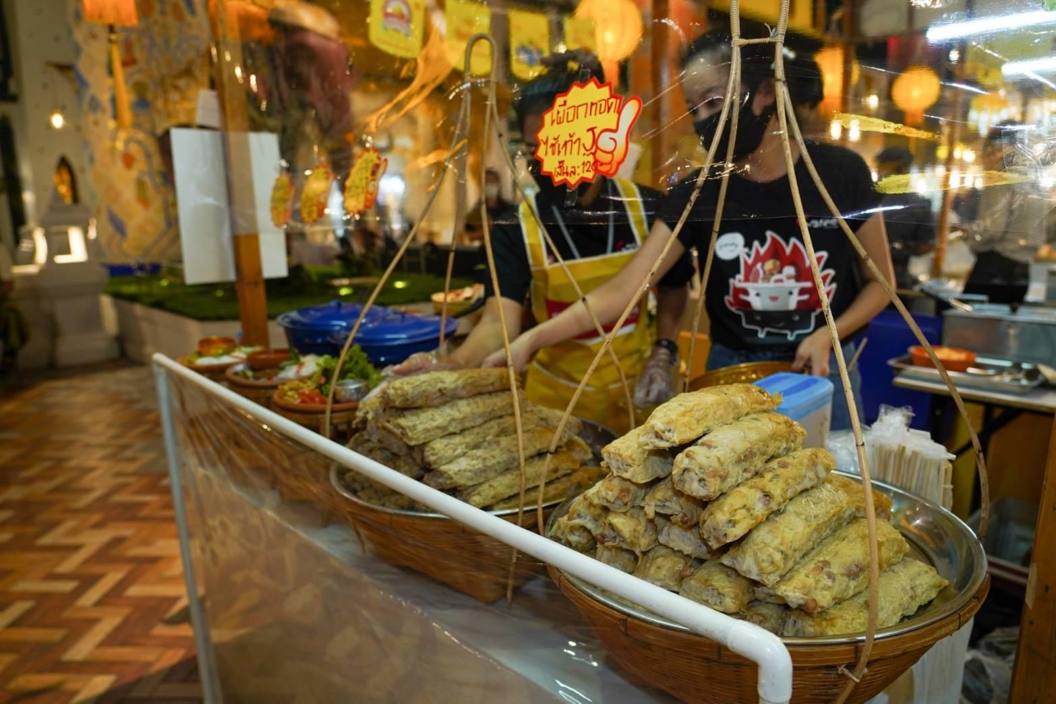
Based on this photo, what's the distance between the stainless steel tray at (924, 545) and the woven bamboo tray at (440, 545) (metres)? Leave out the unit. 0.68
How far is the stainless steel tray at (924, 545) from me, looking through this camera (metres)? Leave out the unit. 1.16
Can you tell me whether the woven bamboo tray at (440, 545) or the blue lid at (400, 328) is closer to the camera? woven bamboo tray
From where this photo was taken, how far away is the point at (849, 152) (metres)? Leave out the unit. 1.12
How far is the blue lid at (400, 328) from the point at (255, 487) (metres)? Leave out the unit. 0.57
How far from the camera would you say the point at (255, 487) is (metres)? Leave out the unit. 1.82
